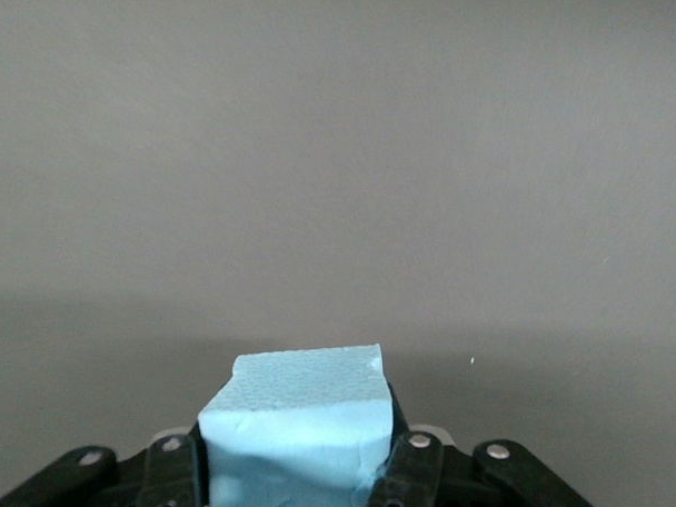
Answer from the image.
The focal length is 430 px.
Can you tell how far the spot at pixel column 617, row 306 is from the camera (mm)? 298 mm
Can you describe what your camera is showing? A pale blue block sits between the black fingers of my gripper, in front of a plain grey surface.
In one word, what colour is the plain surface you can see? Grey
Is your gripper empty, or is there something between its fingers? Something is between its fingers
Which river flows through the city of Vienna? The Danube
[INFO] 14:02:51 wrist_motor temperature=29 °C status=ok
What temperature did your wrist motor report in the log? The wrist motor reported 29 °C.
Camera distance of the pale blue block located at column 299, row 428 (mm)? 117 mm
